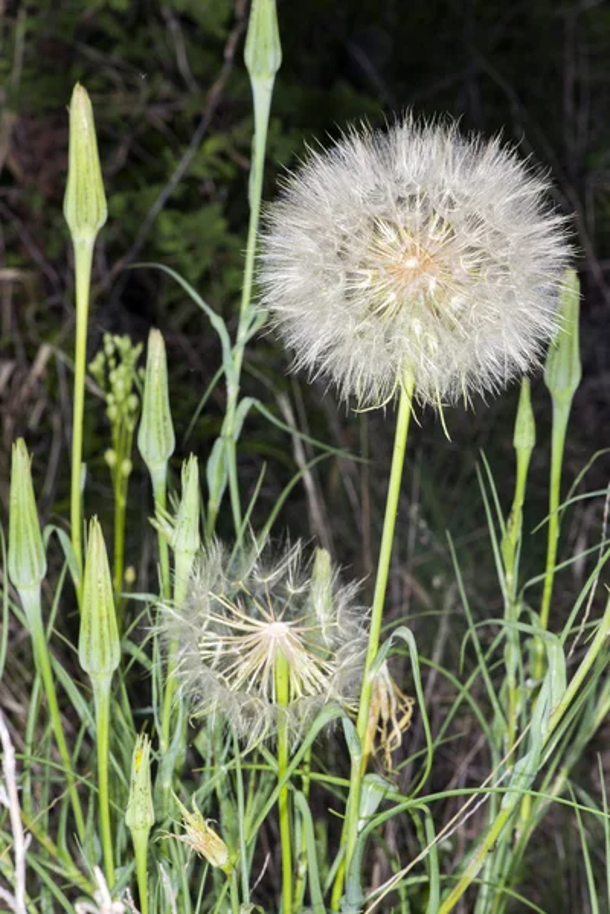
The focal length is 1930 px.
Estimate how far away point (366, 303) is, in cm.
54.6
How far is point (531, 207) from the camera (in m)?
0.57
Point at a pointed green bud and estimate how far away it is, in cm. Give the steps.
Location: (98, 611)
Edges: (95, 518), (99, 677)
Apparent size = sqrt((99 - 95)^2 + (677 - 518)^2) = 159 px
Actual size: about 4.6 cm
Depth = focal length * actual size / apparent size = 1930 * 4.6 / 159 = 55.8 cm
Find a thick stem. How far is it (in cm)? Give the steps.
Location: (374, 631)
Edges: (337, 905), (410, 380)
Apparent size = sqrt((410 - 337)^2 + (905 - 380)^2) = 530 px
Actual size: about 15.7 cm
Depth = focal length * actual size / apparent size = 1930 * 15.7 / 530 = 57.2 cm
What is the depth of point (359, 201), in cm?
55.8
